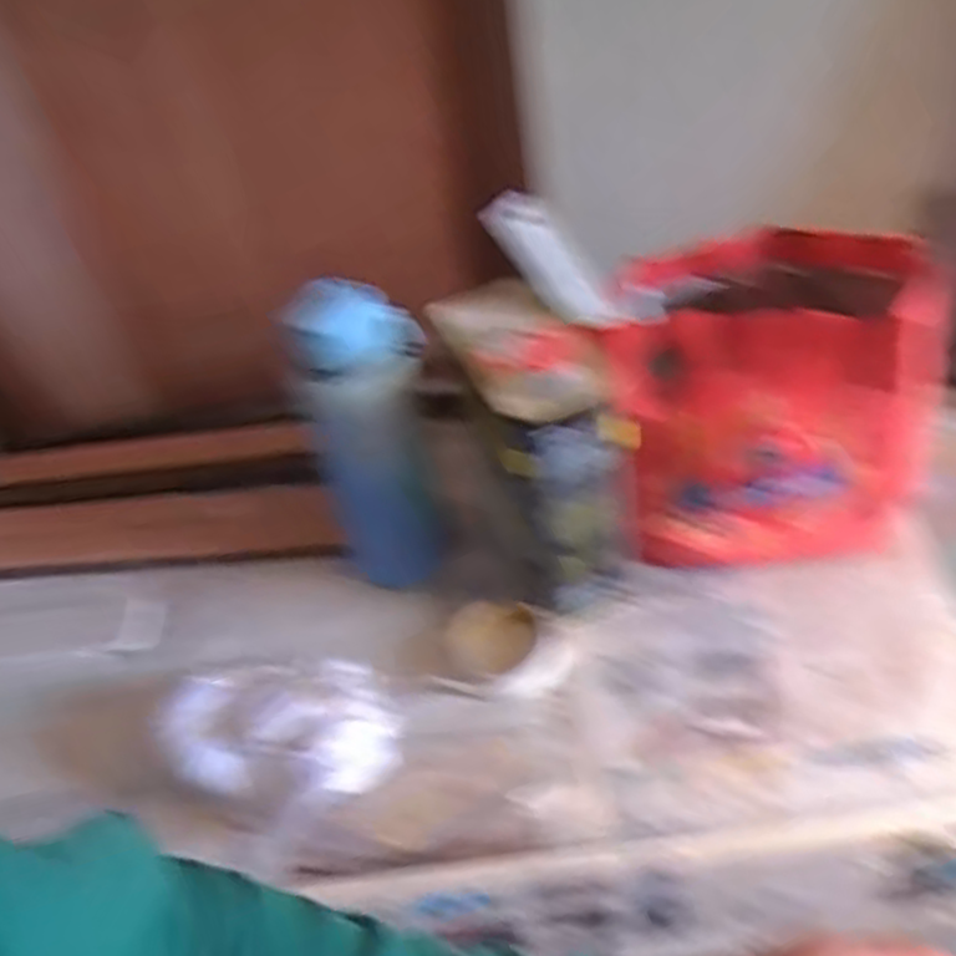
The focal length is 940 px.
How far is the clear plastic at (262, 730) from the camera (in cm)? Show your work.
Edge pixels: (152, 728), (403, 720)
Physical span ≈ 20.4 cm
Apparent span = √((403 − 152)² + (728 − 720)²) = 251 px
Distance from the camera = focal length × physical span ÷ apparent span = 940 × 20.4 ÷ 251 = 76.4 cm
